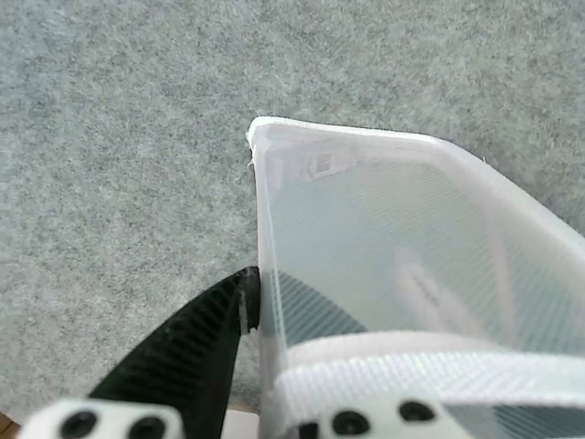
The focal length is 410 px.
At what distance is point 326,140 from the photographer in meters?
0.25

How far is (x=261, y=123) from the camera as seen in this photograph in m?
0.26

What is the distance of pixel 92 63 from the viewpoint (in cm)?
24.8

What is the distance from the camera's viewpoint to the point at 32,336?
0.26 meters

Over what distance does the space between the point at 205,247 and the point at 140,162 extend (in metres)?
0.07

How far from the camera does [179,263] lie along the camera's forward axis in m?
0.27

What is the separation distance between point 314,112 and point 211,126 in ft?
0.21

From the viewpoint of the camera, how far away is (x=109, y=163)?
0.26 metres

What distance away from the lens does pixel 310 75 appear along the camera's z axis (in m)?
0.26

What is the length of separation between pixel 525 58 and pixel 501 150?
0.197 feet

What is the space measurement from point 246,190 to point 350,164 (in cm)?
6.8

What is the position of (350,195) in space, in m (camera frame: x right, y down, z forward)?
(0.038, -0.012, 0.233)

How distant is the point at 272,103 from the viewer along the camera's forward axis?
10.23 inches

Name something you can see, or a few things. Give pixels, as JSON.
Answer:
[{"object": "translucent white pouch", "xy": [393, 247]}]

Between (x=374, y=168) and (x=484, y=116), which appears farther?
(x=484, y=116)

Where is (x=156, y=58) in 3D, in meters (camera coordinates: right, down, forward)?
(-0.075, -0.094, 0.251)
